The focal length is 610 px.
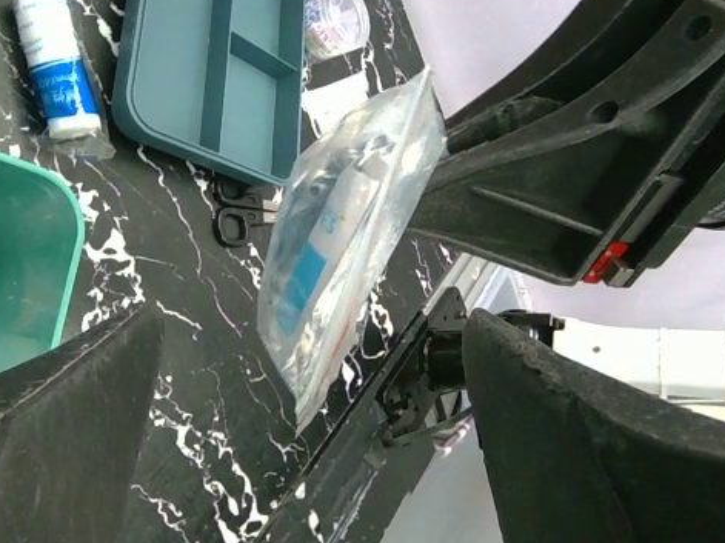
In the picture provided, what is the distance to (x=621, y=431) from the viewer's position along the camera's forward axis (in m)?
0.076

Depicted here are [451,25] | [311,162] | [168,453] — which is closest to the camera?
[311,162]

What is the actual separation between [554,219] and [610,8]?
0.072m

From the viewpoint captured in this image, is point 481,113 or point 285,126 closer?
point 481,113

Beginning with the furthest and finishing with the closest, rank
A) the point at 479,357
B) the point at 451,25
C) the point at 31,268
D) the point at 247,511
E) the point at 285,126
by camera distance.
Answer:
the point at 451,25
the point at 285,126
the point at 247,511
the point at 31,268
the point at 479,357

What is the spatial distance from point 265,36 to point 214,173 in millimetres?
140

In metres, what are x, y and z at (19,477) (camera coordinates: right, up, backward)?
(-0.045, -0.027, -0.077)

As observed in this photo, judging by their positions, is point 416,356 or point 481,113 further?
point 416,356

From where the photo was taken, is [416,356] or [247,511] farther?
[416,356]

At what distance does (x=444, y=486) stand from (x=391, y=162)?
586 millimetres

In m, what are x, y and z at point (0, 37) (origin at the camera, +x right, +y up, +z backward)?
(-0.208, 0.135, -0.324)

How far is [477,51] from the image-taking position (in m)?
0.742

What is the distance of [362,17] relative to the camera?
1.740ft

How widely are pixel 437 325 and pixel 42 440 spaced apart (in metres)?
0.597

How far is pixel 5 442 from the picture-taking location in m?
0.074

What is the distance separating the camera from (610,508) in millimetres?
75

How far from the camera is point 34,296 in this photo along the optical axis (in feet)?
0.774

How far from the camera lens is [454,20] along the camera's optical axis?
2.406 ft

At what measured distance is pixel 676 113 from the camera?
186 mm

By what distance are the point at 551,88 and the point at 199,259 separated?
0.291m

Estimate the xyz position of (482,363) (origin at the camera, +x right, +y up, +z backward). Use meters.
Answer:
(0.025, -0.019, -0.130)

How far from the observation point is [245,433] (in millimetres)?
452

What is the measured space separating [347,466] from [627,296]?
0.489 m
